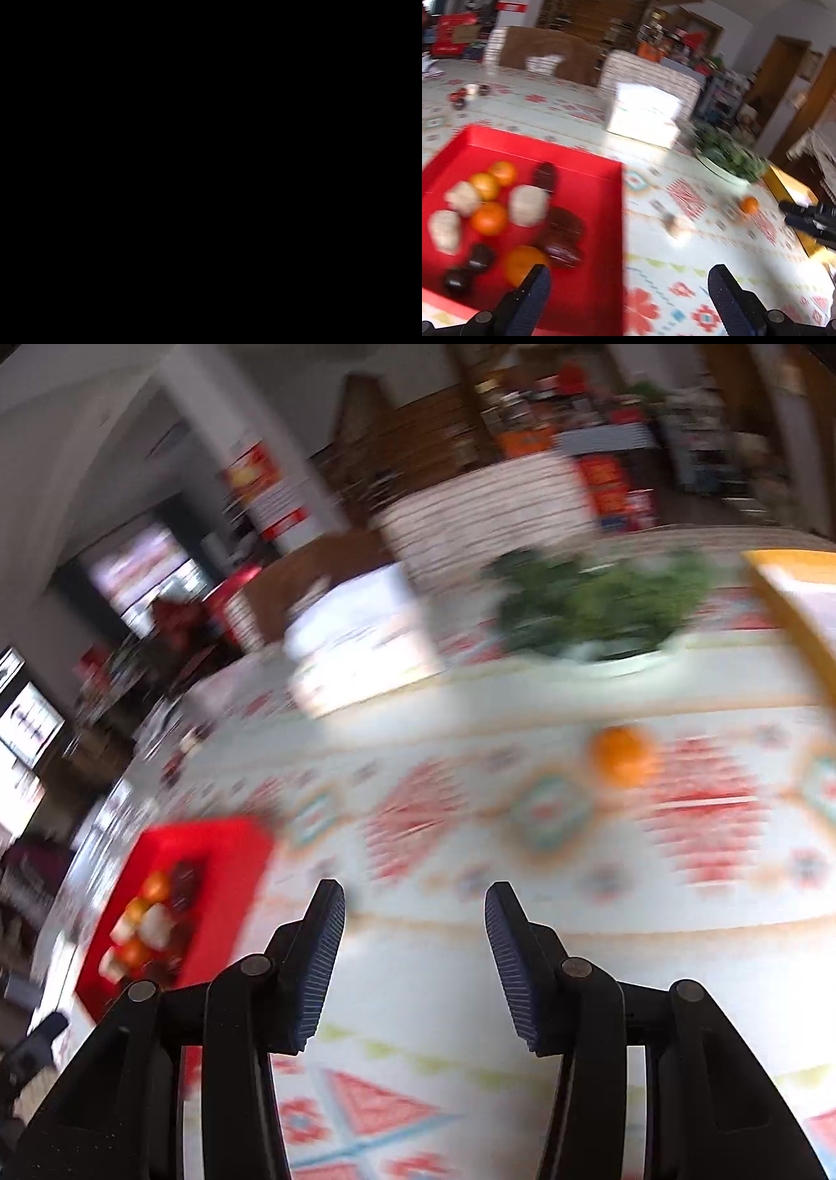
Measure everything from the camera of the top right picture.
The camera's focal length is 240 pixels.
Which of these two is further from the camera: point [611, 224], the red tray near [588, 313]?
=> Point [611, 224].
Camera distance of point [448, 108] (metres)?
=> Around 0.361 m.
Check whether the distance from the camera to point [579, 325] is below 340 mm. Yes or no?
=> Yes.
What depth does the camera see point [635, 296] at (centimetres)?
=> Around 20.4 cm.
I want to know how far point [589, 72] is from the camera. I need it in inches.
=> Around 35.4 in.
